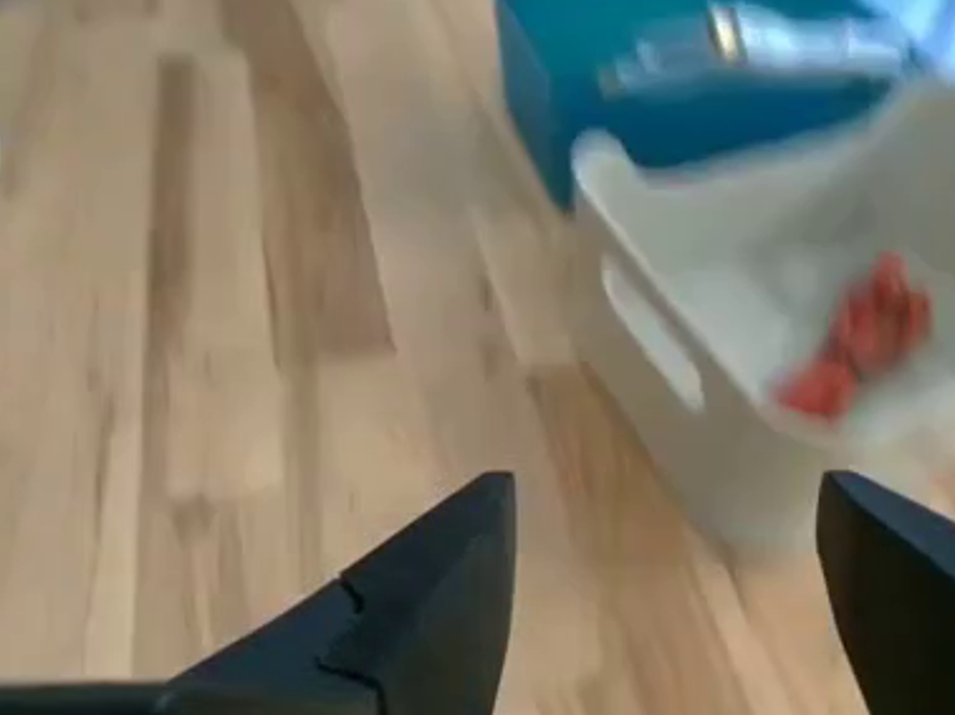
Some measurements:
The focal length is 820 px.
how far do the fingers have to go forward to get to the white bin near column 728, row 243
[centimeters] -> 24.6
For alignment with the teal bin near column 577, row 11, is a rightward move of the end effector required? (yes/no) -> No
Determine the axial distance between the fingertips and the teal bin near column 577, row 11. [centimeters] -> 35.5
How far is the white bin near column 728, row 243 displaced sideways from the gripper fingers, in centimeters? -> right by 4.2
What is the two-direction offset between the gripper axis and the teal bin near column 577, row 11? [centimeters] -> left by 2.4, up by 7.7
